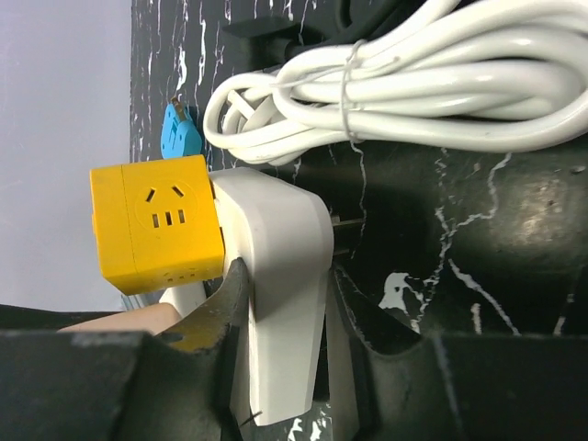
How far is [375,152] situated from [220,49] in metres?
0.186

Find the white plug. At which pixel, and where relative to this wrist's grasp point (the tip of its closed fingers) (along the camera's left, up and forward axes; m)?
(280, 258), offset (0.004, 0.007, -0.020)

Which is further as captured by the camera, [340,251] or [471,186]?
[340,251]

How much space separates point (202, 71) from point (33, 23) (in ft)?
1.236

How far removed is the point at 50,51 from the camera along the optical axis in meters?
0.519

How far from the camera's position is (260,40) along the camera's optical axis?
177mm

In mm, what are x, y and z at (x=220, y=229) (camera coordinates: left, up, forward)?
(41, -3, 188)

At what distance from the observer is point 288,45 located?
0.167 meters

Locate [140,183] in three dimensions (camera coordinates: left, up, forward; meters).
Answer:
(0.083, 0.022, 0.189)

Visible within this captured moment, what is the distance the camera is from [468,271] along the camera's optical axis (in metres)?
0.126

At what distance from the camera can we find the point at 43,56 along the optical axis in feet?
1.692

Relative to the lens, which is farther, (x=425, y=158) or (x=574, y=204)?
(x=425, y=158)

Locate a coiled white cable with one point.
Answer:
[413,83]

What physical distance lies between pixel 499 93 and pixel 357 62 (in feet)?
0.155

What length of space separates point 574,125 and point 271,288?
0.334ft

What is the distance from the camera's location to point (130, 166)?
0.192m

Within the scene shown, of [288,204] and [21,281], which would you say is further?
[21,281]

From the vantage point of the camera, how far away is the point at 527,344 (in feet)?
0.116

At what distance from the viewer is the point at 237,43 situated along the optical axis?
0.595ft
